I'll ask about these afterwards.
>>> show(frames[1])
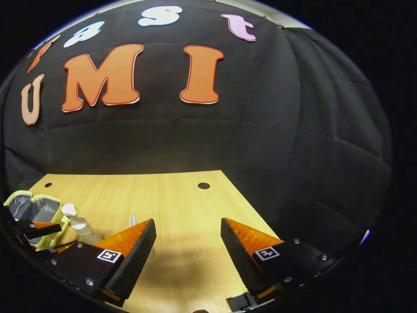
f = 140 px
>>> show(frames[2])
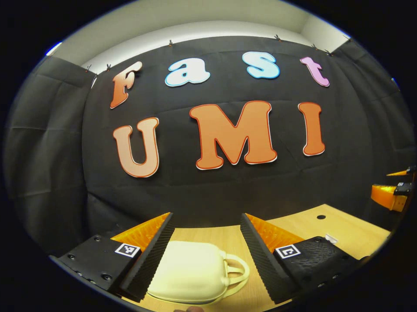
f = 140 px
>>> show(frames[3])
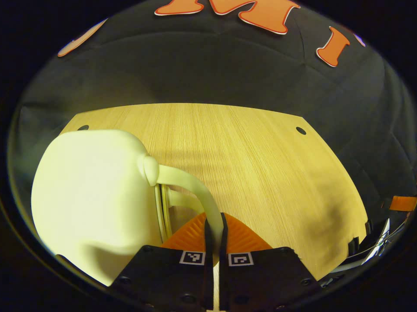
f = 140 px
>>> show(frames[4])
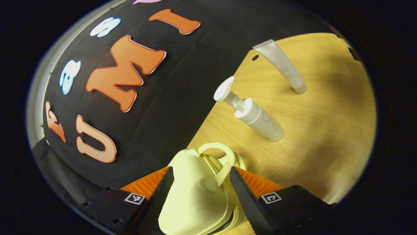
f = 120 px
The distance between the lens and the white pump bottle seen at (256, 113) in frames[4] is 198 millimeters.
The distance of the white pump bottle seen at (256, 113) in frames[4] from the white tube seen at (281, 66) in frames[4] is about 145 millimeters.
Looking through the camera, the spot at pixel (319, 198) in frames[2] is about 629 millimeters away.
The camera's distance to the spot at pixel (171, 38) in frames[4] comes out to 459 millimeters.
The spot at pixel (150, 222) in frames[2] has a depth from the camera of 114 millimeters.
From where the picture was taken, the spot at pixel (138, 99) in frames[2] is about 630 millimeters away.
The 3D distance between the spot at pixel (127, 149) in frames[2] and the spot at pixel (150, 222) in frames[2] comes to 657 millimeters.
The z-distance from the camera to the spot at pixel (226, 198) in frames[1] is 519 millimeters.
